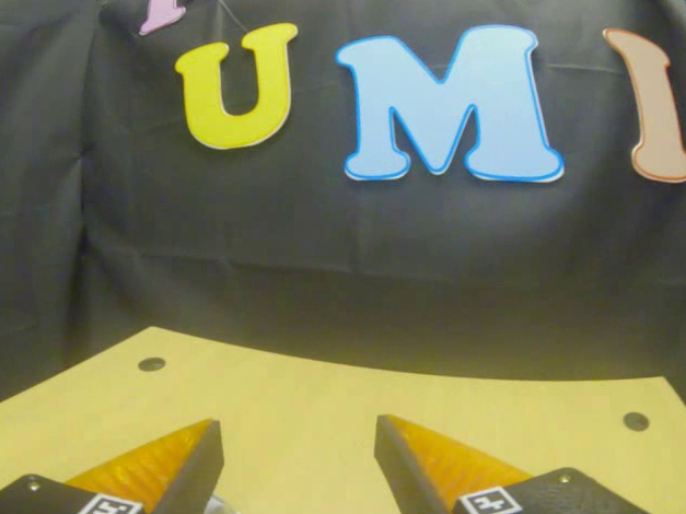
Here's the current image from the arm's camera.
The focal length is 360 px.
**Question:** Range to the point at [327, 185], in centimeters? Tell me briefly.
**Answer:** Relative to the camera, the point at [327, 185] sits at a depth of 63.4 cm.

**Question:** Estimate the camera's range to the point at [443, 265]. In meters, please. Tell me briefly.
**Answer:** The point at [443, 265] sits 0.566 m from the camera.

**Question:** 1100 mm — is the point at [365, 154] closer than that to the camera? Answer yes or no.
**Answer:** yes

